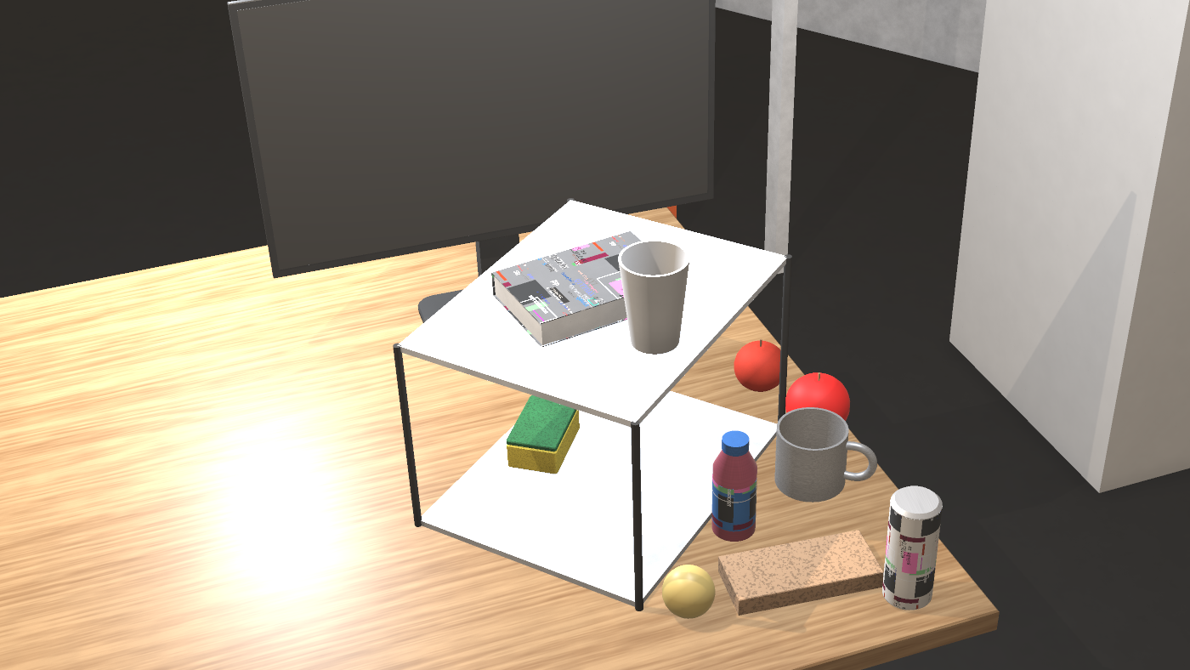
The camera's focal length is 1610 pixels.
[request] How far back from the lens is the book at (x=566, y=290)? Reply in plain English.
[reply] I'd estimate 6 ft.
[request] How far back from the lens is point (x=896, y=241)? Reply in plain English.
[reply] I'd estimate 13 ft.
[request] How far back from the lens is the box at (x=800, y=572)? Reply in plain English.
[reply] I'd estimate 6 ft.
[request] How far back from the lens is the sponge at (x=542, y=435)? Reply in plain English.
[reply] I'd estimate 6 ft.
[request] How far back from the lens is the ball at (x=688, y=591)? Reply in plain English.
[reply] I'd estimate 6 ft.
